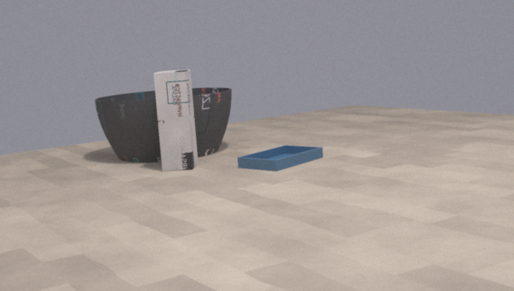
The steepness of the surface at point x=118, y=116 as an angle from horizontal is 82 deg.
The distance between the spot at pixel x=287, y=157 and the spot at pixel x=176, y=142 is 10 centimeters.
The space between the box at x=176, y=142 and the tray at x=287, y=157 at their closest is 4 centimeters.
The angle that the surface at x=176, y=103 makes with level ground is 90 deg.
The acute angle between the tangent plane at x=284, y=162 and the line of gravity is 0 deg.
